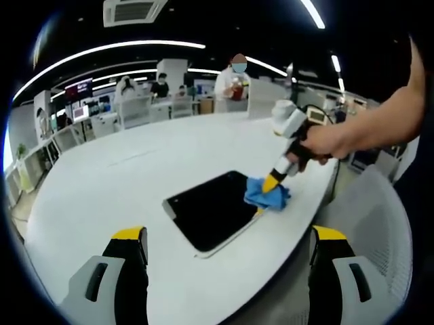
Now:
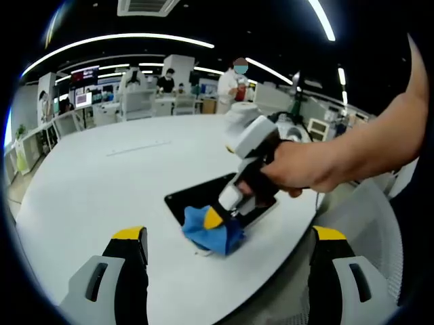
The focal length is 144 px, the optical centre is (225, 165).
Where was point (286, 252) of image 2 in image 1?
[289, 247]
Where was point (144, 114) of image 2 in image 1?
[141, 121]
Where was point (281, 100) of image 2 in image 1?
[277, 93]
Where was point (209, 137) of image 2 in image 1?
[207, 138]
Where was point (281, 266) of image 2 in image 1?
[285, 262]
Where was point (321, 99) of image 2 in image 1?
[318, 89]
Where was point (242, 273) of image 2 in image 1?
[243, 272]
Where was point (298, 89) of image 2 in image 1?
[294, 80]
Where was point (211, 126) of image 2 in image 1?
[208, 126]
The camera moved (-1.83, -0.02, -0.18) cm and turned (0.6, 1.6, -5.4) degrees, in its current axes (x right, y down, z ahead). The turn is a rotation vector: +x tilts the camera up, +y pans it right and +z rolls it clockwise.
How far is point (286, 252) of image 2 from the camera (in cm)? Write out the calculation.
In image 1: (289, 247)
Lens distortion: too large to triangulate
Depth by eye ≈ 21.1 cm
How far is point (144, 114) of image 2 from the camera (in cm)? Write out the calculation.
In image 1: (141, 121)
Lens distortion: too large to triangulate
Depth by eye ≈ 173.9 cm
